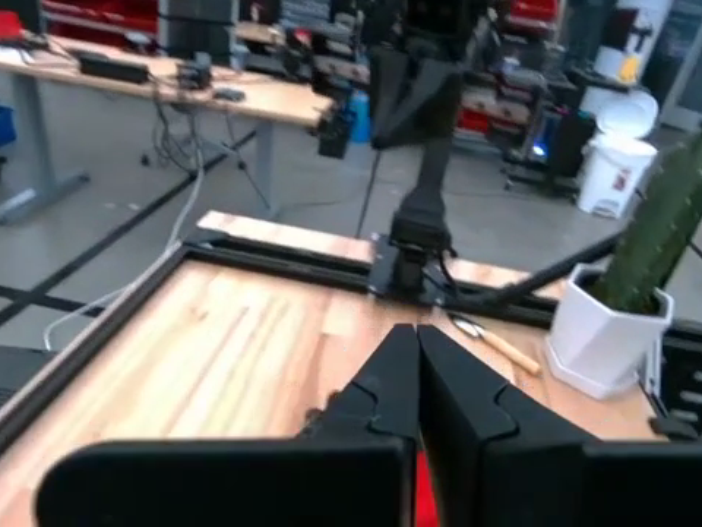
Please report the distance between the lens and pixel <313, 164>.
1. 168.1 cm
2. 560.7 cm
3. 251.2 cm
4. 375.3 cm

4. 375.3 cm

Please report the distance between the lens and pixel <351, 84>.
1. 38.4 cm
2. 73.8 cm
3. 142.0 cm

1. 38.4 cm

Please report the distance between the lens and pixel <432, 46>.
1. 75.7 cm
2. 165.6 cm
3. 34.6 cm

3. 34.6 cm

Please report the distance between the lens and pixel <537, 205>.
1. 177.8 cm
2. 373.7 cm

2. 373.7 cm

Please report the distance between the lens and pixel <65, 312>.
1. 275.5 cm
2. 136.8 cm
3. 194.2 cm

3. 194.2 cm

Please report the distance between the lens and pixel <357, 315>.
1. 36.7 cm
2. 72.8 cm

2. 72.8 cm

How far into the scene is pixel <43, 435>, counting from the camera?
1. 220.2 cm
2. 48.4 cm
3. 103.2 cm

2. 48.4 cm

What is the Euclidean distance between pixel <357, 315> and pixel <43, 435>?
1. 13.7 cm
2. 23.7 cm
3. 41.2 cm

3. 41.2 cm

